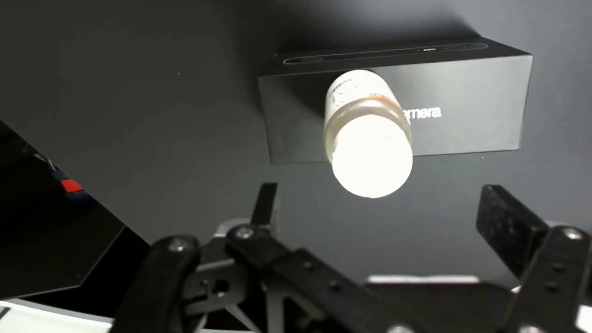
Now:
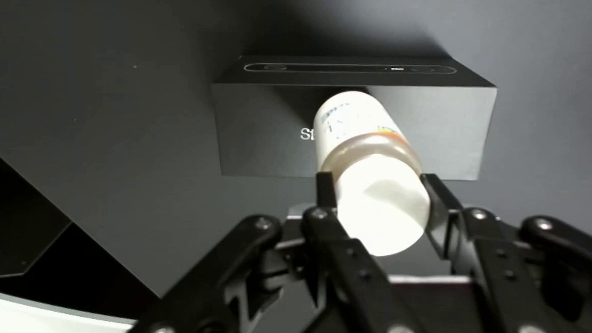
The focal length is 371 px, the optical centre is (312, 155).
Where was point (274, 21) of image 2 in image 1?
[305, 18]
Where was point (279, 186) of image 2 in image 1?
[319, 177]
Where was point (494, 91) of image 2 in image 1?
[529, 58]
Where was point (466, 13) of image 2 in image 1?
out of view
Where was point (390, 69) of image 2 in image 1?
[422, 50]
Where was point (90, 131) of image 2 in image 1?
[141, 138]
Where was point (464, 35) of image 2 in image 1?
[490, 12]
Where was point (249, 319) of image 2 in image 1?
on the gripper
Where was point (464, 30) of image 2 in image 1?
[490, 7]
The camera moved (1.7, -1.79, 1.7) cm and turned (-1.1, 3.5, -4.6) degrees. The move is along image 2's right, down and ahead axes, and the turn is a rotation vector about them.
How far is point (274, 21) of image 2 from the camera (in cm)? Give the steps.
Match in image 1: (305, 18)
Lens distortion: small
With the camera's turn undone = (305, 18) rotated by (1.1, -3.5, 4.6) degrees = (294, 9)
Parallax in x = 294 - 274 = 20 px
Pixels from centre = 294 - 312 = -18 px
Depth = (focal length · move right - pixels from centre · move ahead) / parallax = (371 · 1.7 - (-18) · 1.7) / 20 = (630.7 - (-30.6)) / 20 = 661.3 / 20 = 33.1 cm
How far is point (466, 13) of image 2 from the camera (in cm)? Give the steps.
Match in image 1: out of view, so can't triangulate
Estimated depth ≈ 33.3 cm
